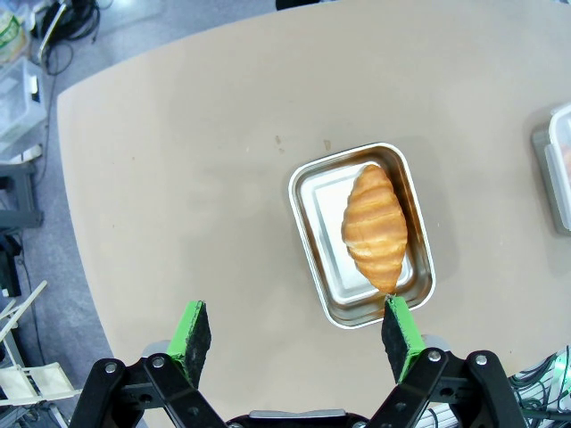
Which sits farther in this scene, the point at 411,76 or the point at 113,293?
the point at 113,293

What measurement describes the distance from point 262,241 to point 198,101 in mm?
190

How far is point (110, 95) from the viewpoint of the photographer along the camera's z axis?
0.378 m

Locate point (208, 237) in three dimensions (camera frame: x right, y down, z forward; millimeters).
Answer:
(-94, 24, 387)

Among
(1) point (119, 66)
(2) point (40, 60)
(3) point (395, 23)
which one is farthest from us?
(2) point (40, 60)

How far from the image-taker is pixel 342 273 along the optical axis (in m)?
0.378

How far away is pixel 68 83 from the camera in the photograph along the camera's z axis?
1.243 metres

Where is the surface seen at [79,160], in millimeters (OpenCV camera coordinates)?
(-289, -80, 388)

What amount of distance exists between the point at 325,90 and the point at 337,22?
0.097m

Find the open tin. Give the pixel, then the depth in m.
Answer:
(312, 197), 0.369 m

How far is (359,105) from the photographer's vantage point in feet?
1.189

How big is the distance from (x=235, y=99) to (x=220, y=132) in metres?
0.044

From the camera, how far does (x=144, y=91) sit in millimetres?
375

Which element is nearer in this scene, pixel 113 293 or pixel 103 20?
pixel 113 293

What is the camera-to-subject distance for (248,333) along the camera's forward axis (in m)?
0.396

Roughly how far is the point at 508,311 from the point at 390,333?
381 mm

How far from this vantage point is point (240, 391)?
0.406 meters

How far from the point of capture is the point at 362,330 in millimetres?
388
